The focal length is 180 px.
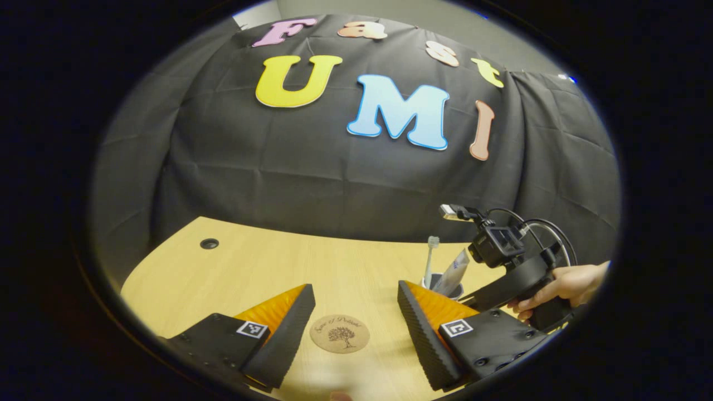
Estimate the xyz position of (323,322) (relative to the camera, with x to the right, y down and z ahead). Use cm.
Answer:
(-5.7, 23.4, 24.3)

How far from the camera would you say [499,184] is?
691 millimetres

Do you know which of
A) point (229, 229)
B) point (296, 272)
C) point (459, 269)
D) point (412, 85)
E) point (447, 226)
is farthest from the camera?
point (447, 226)

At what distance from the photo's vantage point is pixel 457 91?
55.1 cm

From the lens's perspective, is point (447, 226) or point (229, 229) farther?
point (447, 226)

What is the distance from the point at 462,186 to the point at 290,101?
0.809m

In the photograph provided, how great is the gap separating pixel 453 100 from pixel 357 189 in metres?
0.621

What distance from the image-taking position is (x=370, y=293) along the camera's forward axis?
347 millimetres

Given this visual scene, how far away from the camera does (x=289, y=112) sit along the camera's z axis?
1.797 ft

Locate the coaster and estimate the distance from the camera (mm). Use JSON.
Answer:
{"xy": [340, 333], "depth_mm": 222}

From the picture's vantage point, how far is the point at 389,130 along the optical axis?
0.607 metres

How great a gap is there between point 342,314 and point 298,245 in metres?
0.291

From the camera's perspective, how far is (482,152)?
617 mm

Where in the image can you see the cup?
(445, 285)

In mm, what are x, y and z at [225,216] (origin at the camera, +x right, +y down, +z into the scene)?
(-539, 59, 587)

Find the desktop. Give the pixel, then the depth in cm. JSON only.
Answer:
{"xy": [250, 267], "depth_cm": 34.3}

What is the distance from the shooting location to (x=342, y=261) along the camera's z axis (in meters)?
0.464

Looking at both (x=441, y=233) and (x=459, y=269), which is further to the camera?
(x=441, y=233)

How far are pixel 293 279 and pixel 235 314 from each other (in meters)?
0.169

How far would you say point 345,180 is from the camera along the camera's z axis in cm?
64.2
